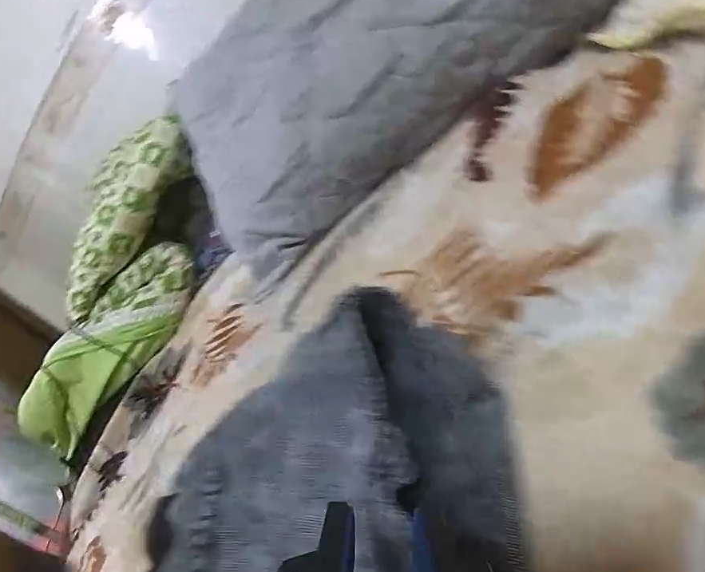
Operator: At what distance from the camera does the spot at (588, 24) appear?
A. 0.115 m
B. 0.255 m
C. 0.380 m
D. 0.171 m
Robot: C.
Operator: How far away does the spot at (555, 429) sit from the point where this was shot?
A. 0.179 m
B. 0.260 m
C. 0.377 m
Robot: A.
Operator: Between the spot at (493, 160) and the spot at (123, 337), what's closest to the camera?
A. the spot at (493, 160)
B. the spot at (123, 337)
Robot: A.
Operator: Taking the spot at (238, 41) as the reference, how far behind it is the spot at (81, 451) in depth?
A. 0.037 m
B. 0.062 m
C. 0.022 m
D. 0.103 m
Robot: D.
